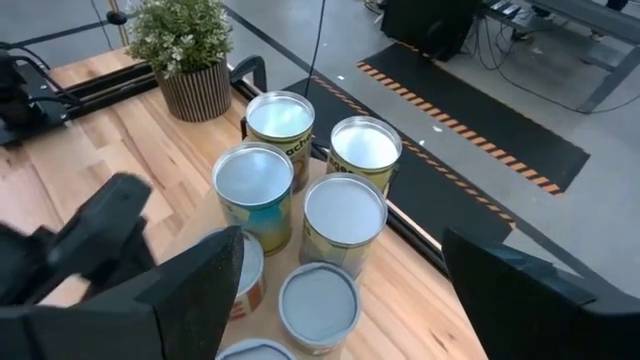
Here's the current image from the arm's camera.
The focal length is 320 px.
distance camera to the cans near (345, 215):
26 centimeters
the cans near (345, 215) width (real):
6 centimeters
